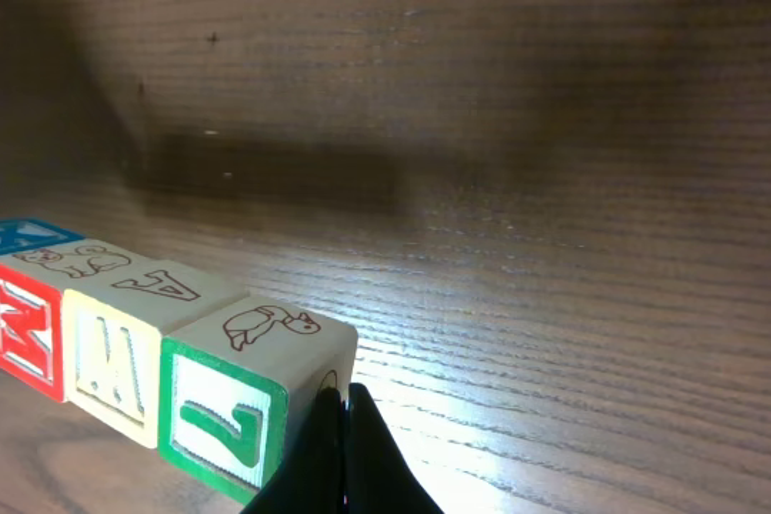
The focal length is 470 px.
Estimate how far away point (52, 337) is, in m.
0.105
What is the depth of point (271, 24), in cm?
17.1
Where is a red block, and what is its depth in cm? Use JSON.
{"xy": [24, 301], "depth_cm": 10.8}
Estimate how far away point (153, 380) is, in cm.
9.2
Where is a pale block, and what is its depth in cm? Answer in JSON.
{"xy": [160, 293], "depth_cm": 10.6}
